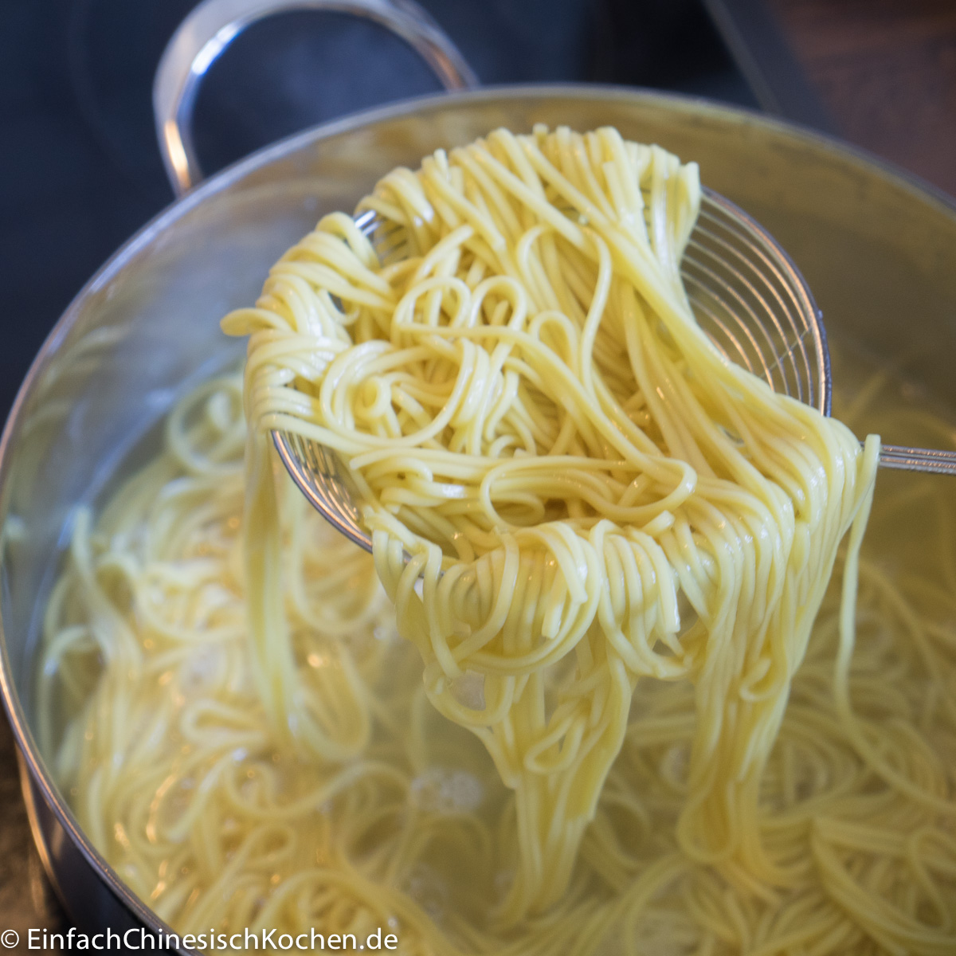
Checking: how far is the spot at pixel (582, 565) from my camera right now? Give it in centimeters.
That's 33.6 centimeters.
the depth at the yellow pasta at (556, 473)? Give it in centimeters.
Approximately 36.4 centimeters.
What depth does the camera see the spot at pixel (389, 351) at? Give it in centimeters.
It's 38.4 centimeters away.
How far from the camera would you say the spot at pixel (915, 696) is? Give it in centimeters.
I'd say 44.1 centimeters.
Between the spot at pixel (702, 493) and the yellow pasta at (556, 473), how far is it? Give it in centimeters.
Somewhere around 3.5 centimeters.
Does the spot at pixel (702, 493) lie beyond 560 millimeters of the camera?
no
